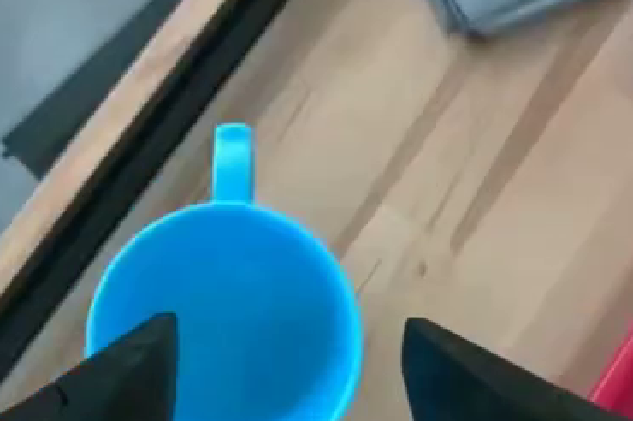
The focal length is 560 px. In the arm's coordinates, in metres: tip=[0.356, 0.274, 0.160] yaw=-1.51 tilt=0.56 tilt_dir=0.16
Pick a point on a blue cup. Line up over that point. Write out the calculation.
Blue cup: pixel (230, 339)
Spot straight below the gripper: (295, 354)
Gap right in the picture ≈ -0.024 m
Gap up in the picture ≈ 0.005 m
Picture right, in the arm's axes = (cos(yaw), sin(yaw)) = (cos(-1.51), sin(-1.51)) = (0.061, -0.998)
Picture up, in the arm's axes = (-sin(yaw), cos(yaw)) = (0.998, 0.061)
Move = gap right × picture right + gap up × picture up = -0.024 × (0.061, -0.998) + 0.005 × (0.998, 0.061) = (0.004, 0.024) m
Target = tip + move = (0.356, 0.274) + (0.004, 0.024) = (0.360, 0.298) m
Length of the move = √(0.004² + 0.024²) = 0.024 m
Lined up already (within 0.02 m)? 0.024 ≥ 0.02, so no
